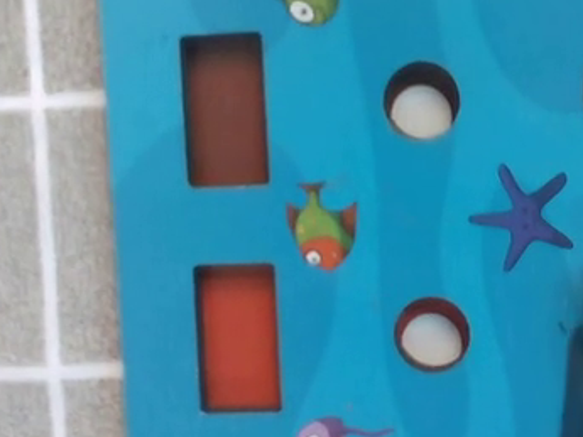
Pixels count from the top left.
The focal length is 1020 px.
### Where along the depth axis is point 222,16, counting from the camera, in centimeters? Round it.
About 16 cm from the camera.

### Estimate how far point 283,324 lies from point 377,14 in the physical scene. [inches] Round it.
That's roughly 2 in.

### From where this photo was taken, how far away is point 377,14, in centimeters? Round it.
It's about 16 cm away.

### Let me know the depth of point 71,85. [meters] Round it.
I'd estimate 0.18 m.

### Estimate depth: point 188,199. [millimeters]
Approximately 168 mm.

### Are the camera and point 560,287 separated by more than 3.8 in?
yes

